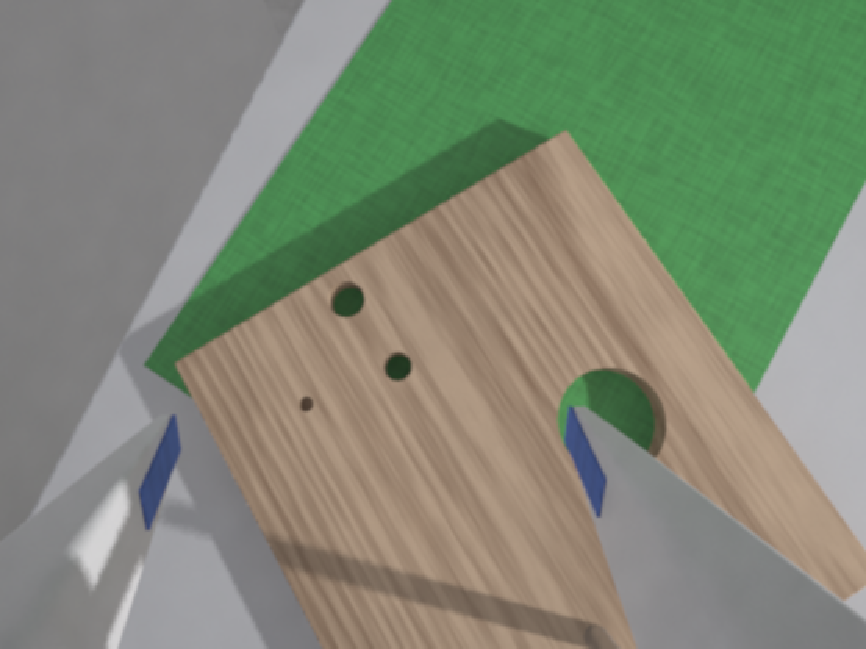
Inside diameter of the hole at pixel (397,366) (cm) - 1.1 cm
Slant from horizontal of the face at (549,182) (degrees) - 0°
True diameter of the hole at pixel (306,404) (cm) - 0.6 cm
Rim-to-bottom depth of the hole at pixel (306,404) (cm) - 0.5 cm
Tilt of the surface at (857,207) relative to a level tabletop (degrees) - 7°
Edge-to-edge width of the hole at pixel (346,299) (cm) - 1.4 cm
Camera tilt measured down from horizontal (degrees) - 83°
